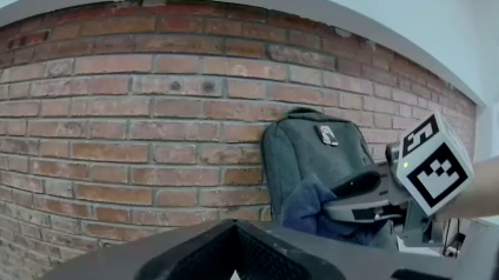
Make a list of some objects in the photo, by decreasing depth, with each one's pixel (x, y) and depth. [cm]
- dark green backpack: [293, 148]; 34.3 cm
- blue cloth: [303, 211]; 22.2 cm

